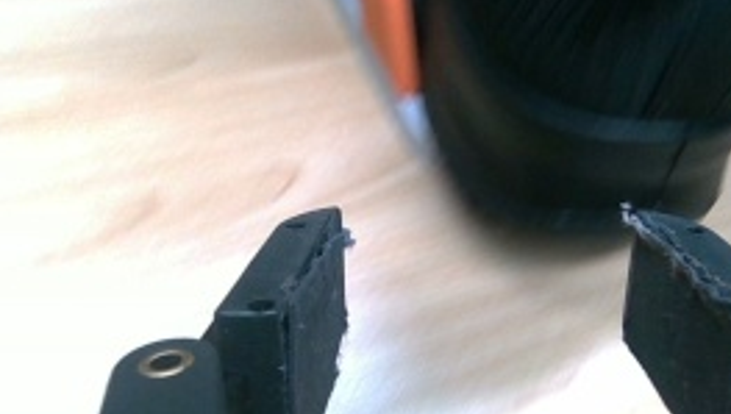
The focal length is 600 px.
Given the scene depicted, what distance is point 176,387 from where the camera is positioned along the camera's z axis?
2.56 inches

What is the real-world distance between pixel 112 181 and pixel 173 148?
0.069 ft

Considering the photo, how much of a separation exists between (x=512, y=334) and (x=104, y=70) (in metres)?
0.17

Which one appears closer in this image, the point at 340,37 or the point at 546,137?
the point at 546,137

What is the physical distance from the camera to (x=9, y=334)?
159mm

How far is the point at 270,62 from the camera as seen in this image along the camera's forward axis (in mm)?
228

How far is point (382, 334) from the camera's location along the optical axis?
16.3 cm

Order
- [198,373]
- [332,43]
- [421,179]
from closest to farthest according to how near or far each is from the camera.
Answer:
[198,373] → [421,179] → [332,43]

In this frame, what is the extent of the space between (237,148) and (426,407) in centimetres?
10.3

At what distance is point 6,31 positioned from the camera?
0.23 metres

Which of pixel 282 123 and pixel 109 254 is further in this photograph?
pixel 282 123

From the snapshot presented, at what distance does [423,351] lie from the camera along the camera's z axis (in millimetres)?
161

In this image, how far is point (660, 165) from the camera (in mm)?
141

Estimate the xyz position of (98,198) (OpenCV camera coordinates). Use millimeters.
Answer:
(-78, -2, 186)

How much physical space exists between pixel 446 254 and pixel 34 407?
4.41 inches

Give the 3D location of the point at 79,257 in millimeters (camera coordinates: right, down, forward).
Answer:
(-78, 14, 174)

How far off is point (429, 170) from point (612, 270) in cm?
6.7

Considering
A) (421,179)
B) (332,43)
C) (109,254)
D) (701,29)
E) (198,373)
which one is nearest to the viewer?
(198,373)

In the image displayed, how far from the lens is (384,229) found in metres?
0.18

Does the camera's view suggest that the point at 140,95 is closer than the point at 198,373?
No

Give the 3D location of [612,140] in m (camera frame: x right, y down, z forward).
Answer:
(0.059, -0.016, 0.138)

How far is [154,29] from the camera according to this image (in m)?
0.24
